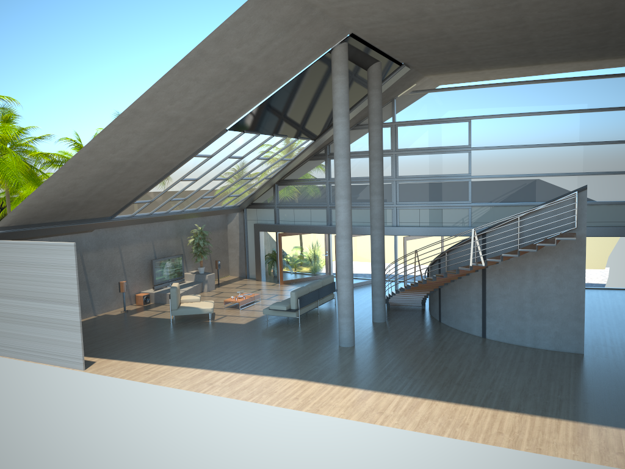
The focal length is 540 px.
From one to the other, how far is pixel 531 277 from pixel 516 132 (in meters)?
6.34

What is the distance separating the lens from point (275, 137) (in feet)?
51.9

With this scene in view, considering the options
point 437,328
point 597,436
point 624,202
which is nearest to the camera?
point 597,436

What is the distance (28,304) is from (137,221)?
498cm

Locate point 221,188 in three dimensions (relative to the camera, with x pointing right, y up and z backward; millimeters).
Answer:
(-3028, 1529, -17963)

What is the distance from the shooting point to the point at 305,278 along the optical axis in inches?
834

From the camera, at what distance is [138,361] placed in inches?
478

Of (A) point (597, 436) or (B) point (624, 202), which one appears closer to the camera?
(A) point (597, 436)

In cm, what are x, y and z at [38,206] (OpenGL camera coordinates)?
(-633, 64, -1249)

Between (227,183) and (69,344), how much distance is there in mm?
7698

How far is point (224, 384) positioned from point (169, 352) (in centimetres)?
269

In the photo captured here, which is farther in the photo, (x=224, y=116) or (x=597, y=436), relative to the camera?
(x=224, y=116)

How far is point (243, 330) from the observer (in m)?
14.4

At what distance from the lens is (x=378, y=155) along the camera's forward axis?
47.0 feet

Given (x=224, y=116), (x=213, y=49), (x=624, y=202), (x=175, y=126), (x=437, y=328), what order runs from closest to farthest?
1. (x=213, y=49)
2. (x=175, y=126)
3. (x=224, y=116)
4. (x=437, y=328)
5. (x=624, y=202)

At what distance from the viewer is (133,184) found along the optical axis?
14058mm

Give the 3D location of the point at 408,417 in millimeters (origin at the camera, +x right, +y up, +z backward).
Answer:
(1565, -2996, -8870)

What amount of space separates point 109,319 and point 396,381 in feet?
31.2

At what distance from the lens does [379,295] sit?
14.7 metres

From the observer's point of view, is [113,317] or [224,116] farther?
[113,317]

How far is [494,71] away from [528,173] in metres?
3.37

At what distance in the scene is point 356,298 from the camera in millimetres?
17866

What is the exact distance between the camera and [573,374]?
10520 millimetres
